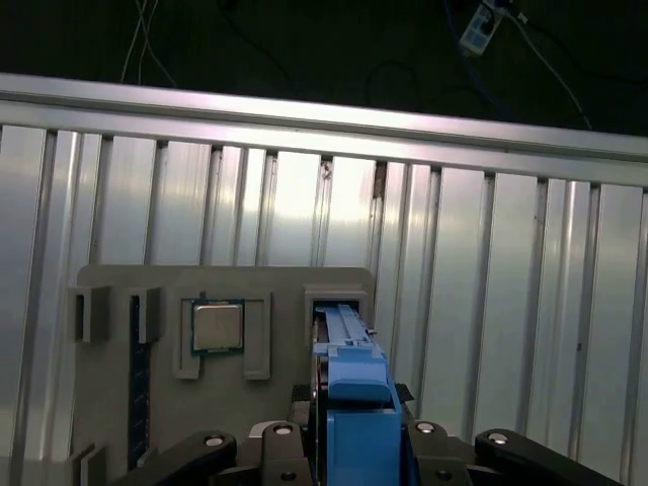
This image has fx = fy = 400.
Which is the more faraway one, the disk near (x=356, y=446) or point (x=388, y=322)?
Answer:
point (x=388, y=322)
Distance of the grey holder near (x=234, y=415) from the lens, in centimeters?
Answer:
27.8
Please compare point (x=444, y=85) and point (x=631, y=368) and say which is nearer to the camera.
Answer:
point (x=631, y=368)
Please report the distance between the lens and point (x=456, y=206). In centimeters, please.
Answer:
29.5
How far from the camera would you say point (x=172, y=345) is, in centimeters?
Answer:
27.2
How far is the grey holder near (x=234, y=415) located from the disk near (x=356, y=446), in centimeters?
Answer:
18.7
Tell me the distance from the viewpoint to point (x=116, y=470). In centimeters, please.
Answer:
27.3
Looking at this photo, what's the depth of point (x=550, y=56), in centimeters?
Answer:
115.1
